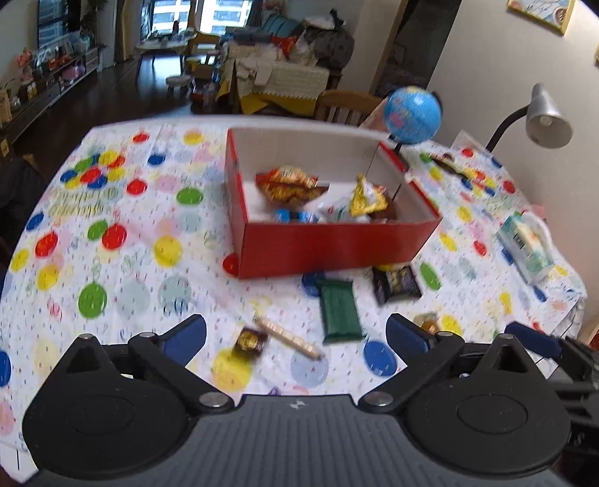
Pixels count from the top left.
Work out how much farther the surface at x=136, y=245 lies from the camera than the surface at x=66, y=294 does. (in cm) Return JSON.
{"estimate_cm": 7.4}
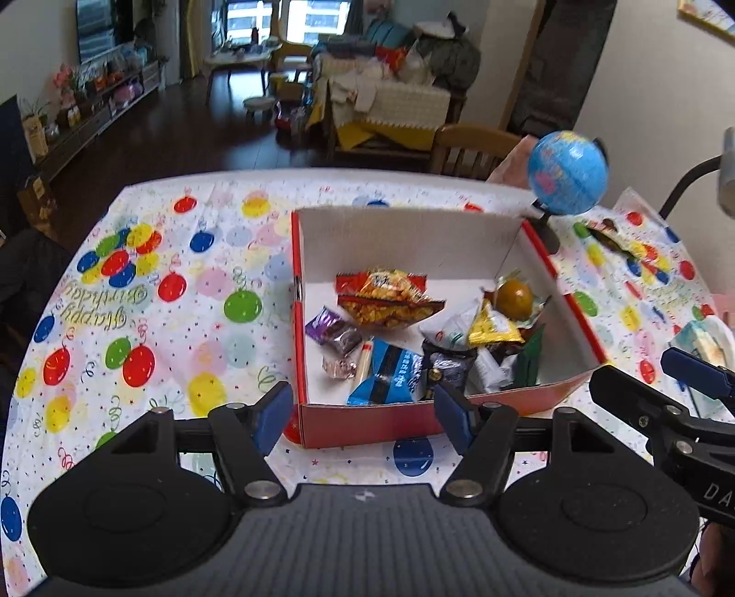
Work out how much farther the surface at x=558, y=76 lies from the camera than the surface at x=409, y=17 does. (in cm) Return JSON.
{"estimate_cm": 81.8}
